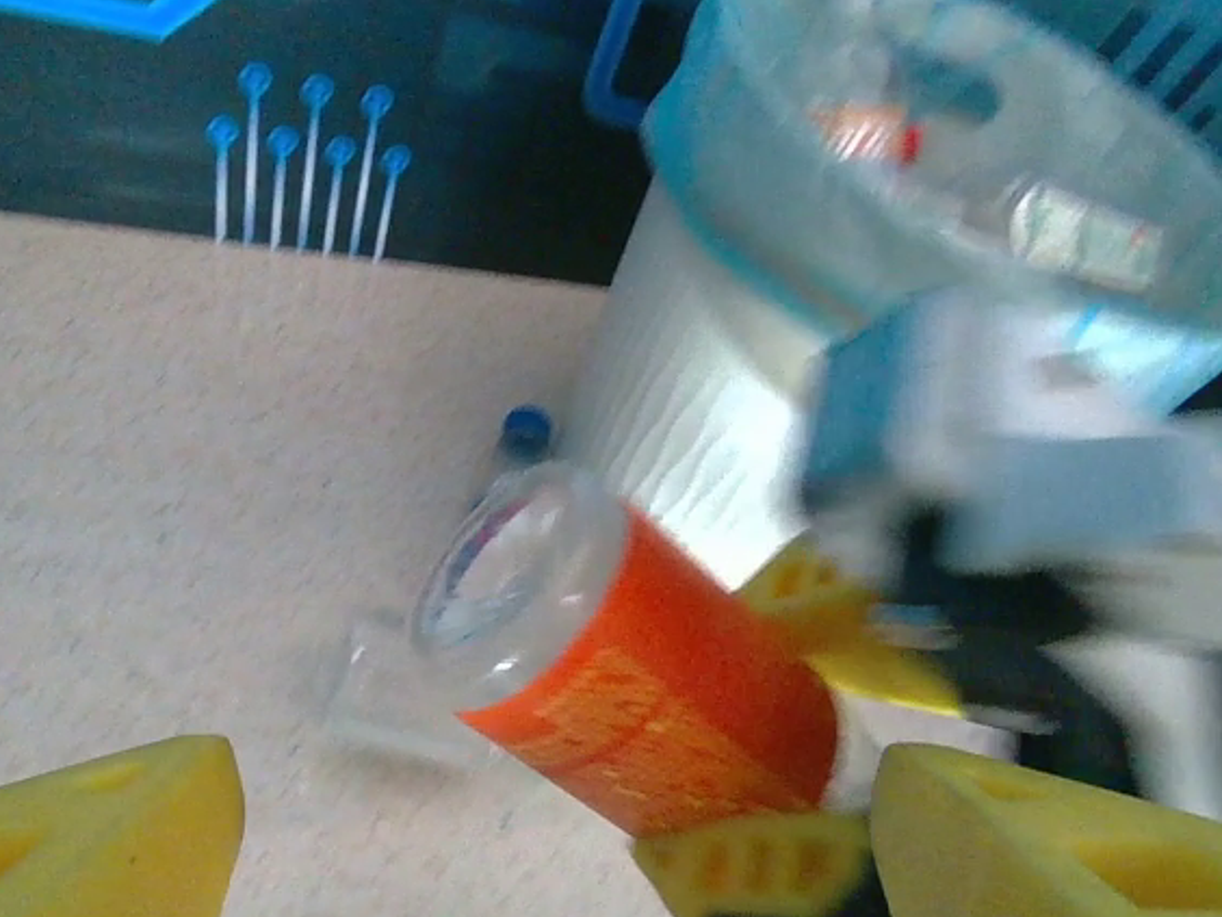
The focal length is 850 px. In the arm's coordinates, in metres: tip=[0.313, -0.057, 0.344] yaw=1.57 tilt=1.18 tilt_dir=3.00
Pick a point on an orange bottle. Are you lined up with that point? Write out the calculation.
Orange bottle: pixel (661, 694)
Going straight down, the gripper lands: below the picture
Error right in the picture ≈ 0.039 m
Error up in the picture ≈ 0.039 m
Picture right, in the arm's axes = (cos(yaw), sin(yaw)) = (cos(1.57), sin(1.57)) = (0.001, 1.000)
Picture up, in the arm's axes = (-sin(yaw), cos(yaw)) = (-1.000, 0.001)
Move = error right × picture right + error up × picture up = 0.039 × (0.001, 1.000) + 0.039 × (-1.000, 0.001) = (-0.039, 0.039) m
Target = tip + move = (0.313, -0.057) + (-0.039, 0.039) = (0.274, -0.018) m
Distance to move = √((-0.039)² + 0.039²) = 0.055 m
Lined up (within 0.02 m)? 0.055 ≥ 0.02, so no
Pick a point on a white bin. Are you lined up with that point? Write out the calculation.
White bin: pixel (705, 423)
Going straight down, the gripper lands: below the picture
Error right in the picture ≈ 0.123 m
Error up in the picture ≈ 0.225 m
Picture right, in the arm's axes = (cos(yaw), sin(yaw)) = (cos(1.57), sin(1.57)) = (0.001, 1.000)
Picture up, in the arm's axes = (-sin(yaw), cos(yaw)) = (-1.000, 0.001)
Move = error right × picture right + error up × picture up = 0.123 × (0.001, 1.000) + 0.225 × (-1.000, 0.001) = (-0.225, 0.123) m
Target = tip + move = (0.313, -0.057) + (-0.225, 0.123) = (0.088, 0.066) m
Distance to move = √((-0.225)² + 0.123²) = 0.256 m
Lined up (within 0.02 m)? 0.256 ≥ 0.02, so no
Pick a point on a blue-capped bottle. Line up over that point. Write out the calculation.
Blue-capped bottle: pixel (516, 438)
Going straight down, the gripper lands: below the picture
Error right in the picture ≈ 0.072 m
Error up in the picture ≈ 0.314 m
Picture right, in the arm's axes = (cos(yaw), sin(yaw)) = (cos(1.57), sin(1.57)) = (0.001, 1.000)
Picture up, in the arm's axes = (-sin(yaw), cos(yaw)) = (-1.000, 0.001)
Move = error right × picture right + error up × picture up = 0.072 × (0.001, 1.000) + 0.314 × (-1.000, 0.001) = (-0.314, 0.072) m
Target = tip + move = (0.313, -0.057) + (-0.314, 0.072) = (-0.001, 0.015) m
Distance to move = √((-0.314)² + 0.072²) = 0.322 m
Lined up before moving (within 0.02 m)? 0.322 ≥ 0.02, so no
